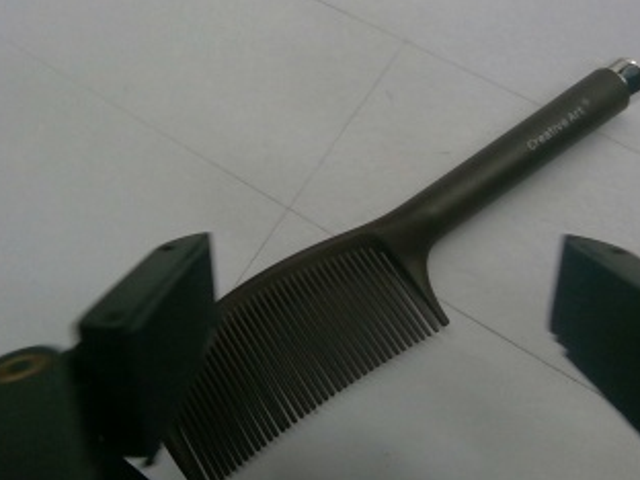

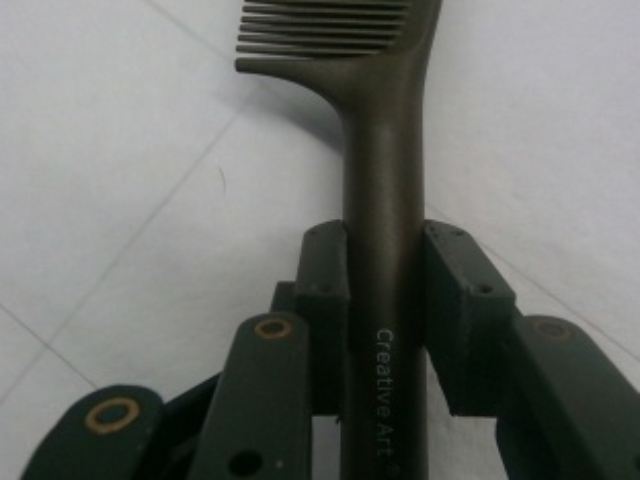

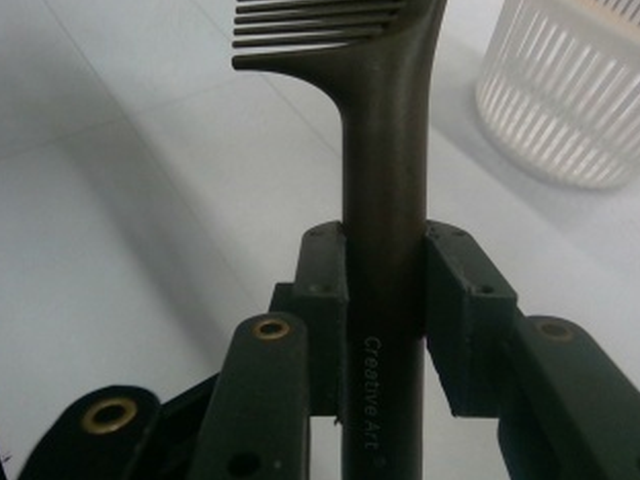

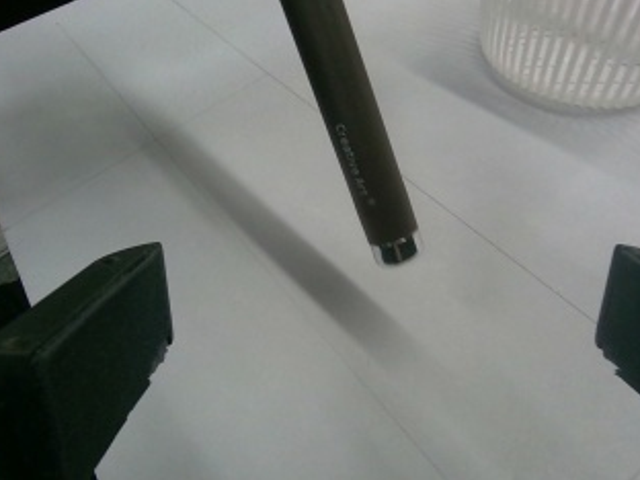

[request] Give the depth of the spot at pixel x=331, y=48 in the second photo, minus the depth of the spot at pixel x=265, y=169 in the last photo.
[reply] -18.1 cm
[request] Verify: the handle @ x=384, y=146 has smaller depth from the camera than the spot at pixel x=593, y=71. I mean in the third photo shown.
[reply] Yes
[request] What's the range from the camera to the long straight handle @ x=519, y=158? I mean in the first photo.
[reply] 16.0 cm
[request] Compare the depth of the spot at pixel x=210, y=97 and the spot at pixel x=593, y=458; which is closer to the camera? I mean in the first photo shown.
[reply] The spot at pixel x=593, y=458
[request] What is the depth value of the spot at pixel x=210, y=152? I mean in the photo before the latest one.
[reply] 26.1 cm
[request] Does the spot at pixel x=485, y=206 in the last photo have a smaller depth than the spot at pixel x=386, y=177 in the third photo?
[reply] No
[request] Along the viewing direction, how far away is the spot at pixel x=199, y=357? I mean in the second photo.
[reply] 12.0 cm
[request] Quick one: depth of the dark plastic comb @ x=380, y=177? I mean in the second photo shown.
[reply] 8.9 cm
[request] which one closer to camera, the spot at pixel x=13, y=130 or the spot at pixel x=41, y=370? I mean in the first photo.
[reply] The spot at pixel x=41, y=370
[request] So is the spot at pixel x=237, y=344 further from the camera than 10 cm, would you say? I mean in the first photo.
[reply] Yes
